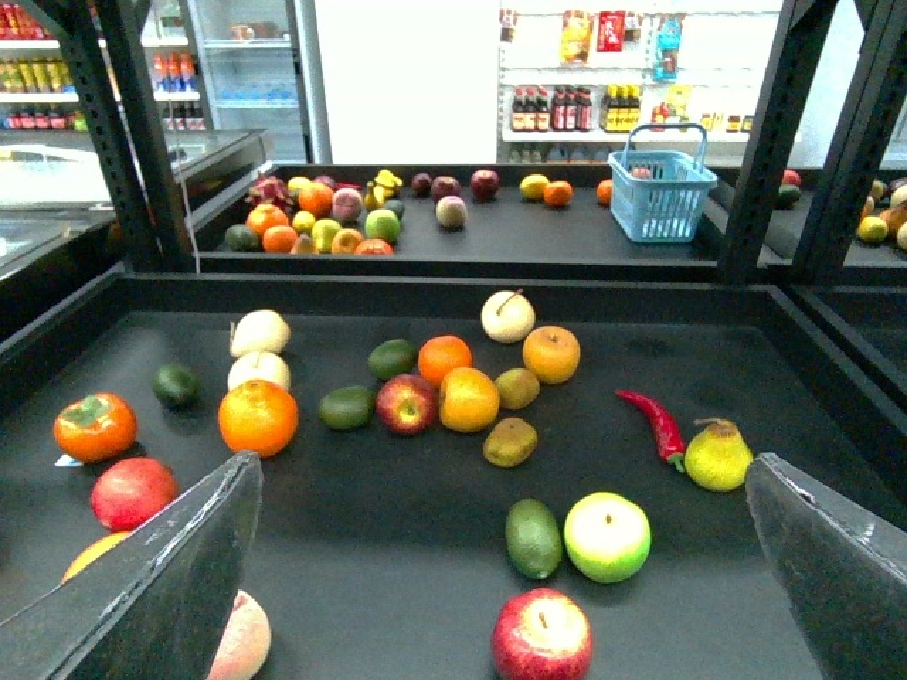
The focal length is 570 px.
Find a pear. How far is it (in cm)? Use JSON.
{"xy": [719, 456], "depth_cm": 64.2}
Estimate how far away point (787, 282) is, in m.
1.065
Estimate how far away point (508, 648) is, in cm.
45.5
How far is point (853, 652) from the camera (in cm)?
7.7
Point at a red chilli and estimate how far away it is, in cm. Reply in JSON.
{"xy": [652, 420], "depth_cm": 76.1}
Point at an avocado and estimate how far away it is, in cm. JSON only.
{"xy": [533, 537], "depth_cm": 56.1}
